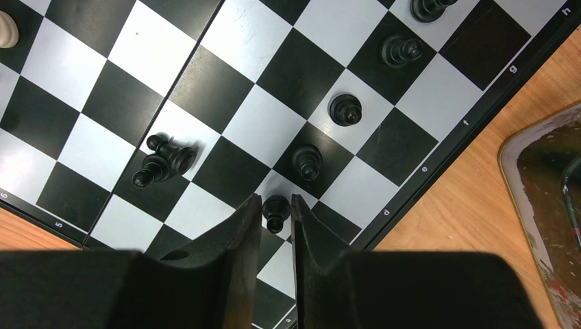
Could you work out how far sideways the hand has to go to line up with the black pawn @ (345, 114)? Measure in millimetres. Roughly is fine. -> 31 to the right
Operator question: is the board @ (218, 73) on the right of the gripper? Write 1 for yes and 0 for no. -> 0
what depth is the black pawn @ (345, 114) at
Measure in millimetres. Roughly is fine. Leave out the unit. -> 129
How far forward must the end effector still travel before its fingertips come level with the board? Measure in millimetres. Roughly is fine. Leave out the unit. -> 43
